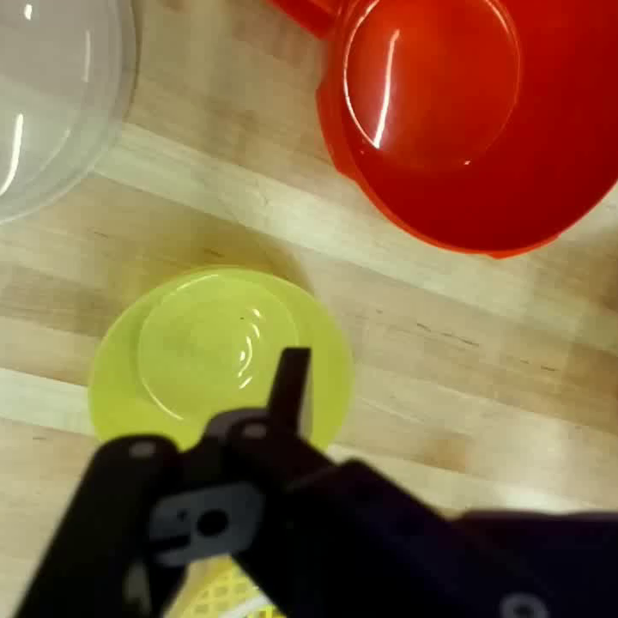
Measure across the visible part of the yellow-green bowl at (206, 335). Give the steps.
Real size ~ 11.7 cm
Opposite edges: (95, 356), (350, 358)
Size in pixels = sqrt((350 - 95)**2 + (358 - 356)**2) = 255 px
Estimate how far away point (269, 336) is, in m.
0.331
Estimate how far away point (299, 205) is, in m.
0.313
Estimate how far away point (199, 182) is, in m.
0.296
